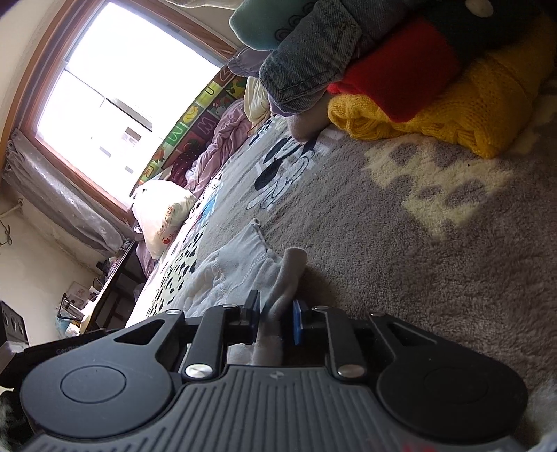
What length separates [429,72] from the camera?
0.08 meters

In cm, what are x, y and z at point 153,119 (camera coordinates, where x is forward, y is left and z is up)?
(155.4, 86.7, 81.4)

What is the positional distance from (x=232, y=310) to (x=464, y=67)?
14.3 centimetres

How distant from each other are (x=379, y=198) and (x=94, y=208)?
2150 mm

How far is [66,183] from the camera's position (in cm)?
154.5

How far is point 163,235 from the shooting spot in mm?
1125

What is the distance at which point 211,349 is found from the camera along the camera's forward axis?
65 millimetres

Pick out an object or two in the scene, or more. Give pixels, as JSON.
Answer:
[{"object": "window", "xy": [115, 86]}]

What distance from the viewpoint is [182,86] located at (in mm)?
1484

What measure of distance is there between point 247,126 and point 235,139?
8.7 cm

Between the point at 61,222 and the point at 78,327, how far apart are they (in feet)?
3.21

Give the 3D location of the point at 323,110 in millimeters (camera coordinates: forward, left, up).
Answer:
(299, -60, 157)

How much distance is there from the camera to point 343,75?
0.10 m

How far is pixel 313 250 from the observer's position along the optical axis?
0.572ft

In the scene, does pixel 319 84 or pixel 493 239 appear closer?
pixel 493 239

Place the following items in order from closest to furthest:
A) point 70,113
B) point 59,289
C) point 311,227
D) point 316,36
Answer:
1. point 316,36
2. point 311,227
3. point 70,113
4. point 59,289

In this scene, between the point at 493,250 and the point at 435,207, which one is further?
the point at 435,207

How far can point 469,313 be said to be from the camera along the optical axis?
6.8cm
